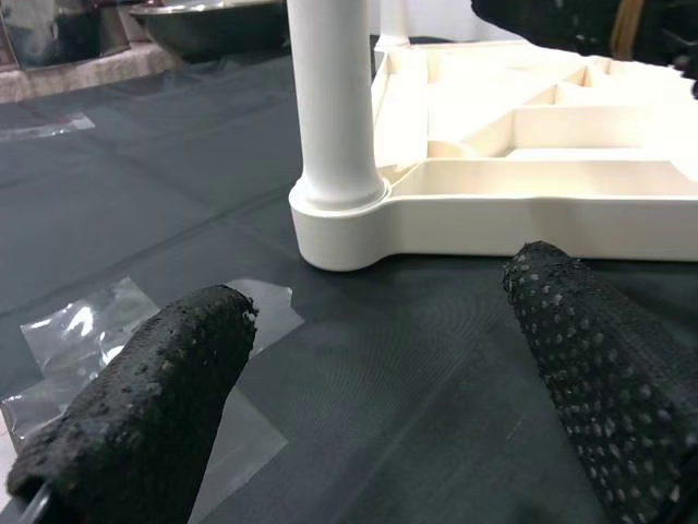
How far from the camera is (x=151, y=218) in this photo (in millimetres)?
302

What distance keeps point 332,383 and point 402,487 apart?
4.9 cm

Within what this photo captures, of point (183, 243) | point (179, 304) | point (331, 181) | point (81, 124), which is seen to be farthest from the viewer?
point (81, 124)

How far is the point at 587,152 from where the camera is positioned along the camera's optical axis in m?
0.32

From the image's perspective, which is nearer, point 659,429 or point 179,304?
point 659,429

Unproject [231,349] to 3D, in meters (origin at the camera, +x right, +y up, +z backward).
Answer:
(-0.024, -0.017, -0.086)

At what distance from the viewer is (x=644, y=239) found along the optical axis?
213 millimetres

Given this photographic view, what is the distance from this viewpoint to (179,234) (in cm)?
28.1

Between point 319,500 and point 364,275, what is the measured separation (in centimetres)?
11.8

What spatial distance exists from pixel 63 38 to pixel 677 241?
112.2 centimetres

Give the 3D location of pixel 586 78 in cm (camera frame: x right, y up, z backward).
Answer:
(20.8, 16.7, -40.2)

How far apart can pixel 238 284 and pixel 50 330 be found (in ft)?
0.29

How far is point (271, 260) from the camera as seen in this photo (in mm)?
250

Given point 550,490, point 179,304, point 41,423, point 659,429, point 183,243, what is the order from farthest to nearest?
point 183,243 > point 41,423 > point 550,490 > point 179,304 > point 659,429

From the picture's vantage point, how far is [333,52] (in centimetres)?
18.6

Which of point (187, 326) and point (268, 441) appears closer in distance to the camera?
point (187, 326)

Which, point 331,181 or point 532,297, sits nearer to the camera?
point 532,297

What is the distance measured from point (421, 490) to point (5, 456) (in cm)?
14.6

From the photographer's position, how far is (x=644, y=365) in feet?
0.20

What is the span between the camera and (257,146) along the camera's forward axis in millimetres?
406

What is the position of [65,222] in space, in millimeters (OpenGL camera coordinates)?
(-201, 27, -305)

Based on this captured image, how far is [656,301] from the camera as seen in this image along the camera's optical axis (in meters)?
0.20

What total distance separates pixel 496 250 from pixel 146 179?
282mm
